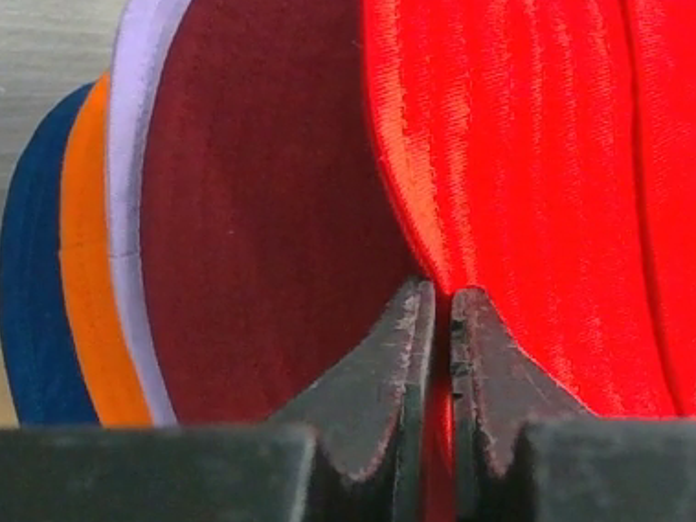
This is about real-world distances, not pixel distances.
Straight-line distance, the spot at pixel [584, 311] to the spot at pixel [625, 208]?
2.2 centimetres

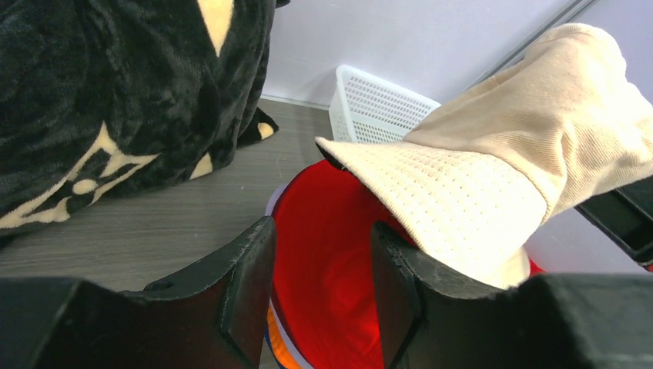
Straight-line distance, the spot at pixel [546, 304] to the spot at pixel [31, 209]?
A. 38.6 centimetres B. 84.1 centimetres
A

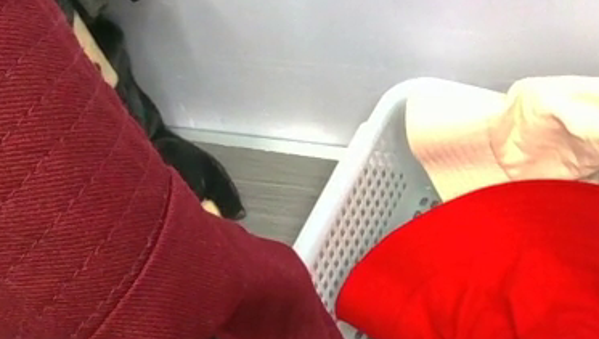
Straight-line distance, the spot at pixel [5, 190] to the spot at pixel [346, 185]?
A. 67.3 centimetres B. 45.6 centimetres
B

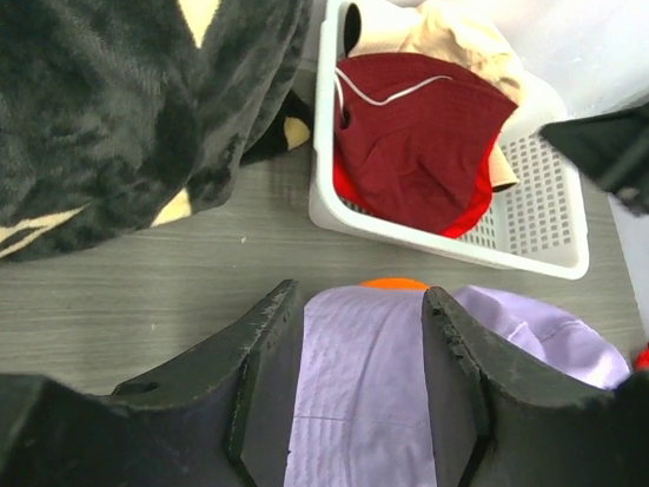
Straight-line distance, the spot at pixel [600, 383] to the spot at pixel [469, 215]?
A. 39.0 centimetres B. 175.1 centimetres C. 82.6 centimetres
A

